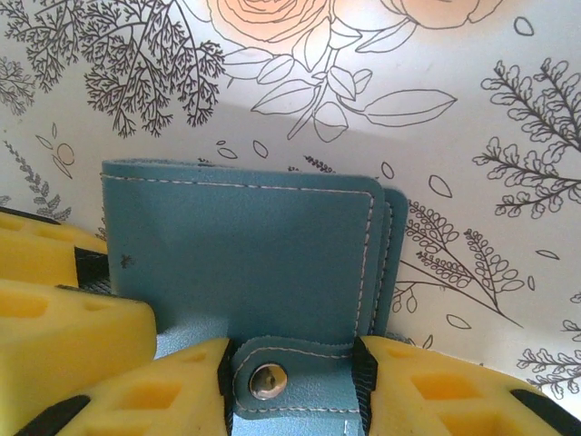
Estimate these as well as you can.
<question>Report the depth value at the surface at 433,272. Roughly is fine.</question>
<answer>92 millimetres</answer>
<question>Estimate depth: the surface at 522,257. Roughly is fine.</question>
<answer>85 millimetres</answer>
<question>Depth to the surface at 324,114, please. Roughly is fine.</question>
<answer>90 millimetres</answer>
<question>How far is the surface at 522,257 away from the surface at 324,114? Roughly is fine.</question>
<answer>60 millimetres</answer>
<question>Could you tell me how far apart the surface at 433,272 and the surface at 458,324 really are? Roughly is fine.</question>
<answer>16 millimetres</answer>
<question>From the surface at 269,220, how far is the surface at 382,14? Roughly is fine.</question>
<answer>54 millimetres</answer>
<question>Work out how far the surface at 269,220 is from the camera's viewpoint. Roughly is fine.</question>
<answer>82 millimetres</answer>
